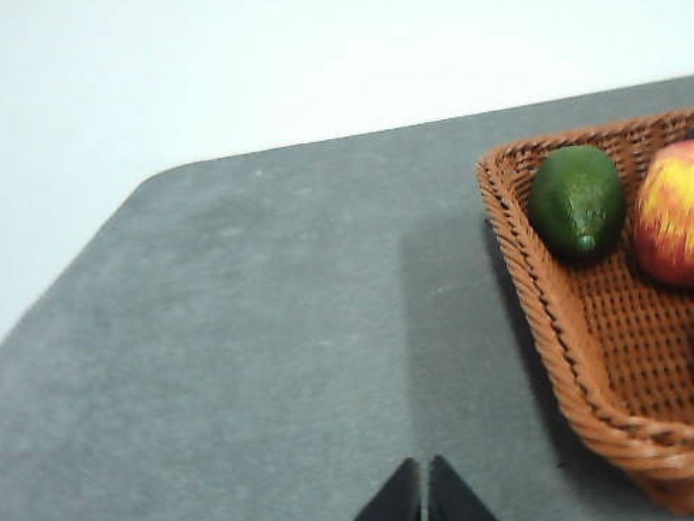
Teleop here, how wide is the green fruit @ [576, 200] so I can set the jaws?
~53 millimetres
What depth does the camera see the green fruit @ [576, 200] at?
~355 millimetres
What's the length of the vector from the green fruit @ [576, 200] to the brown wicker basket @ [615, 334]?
~81 millimetres
